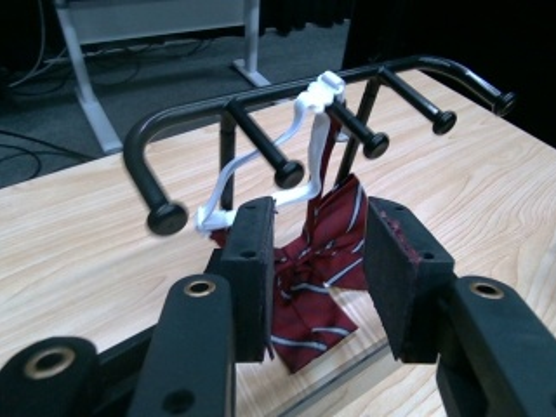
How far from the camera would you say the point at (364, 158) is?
45.4 cm

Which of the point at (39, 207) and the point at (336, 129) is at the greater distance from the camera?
the point at (39, 207)

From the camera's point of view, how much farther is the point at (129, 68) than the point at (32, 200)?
142.7 cm

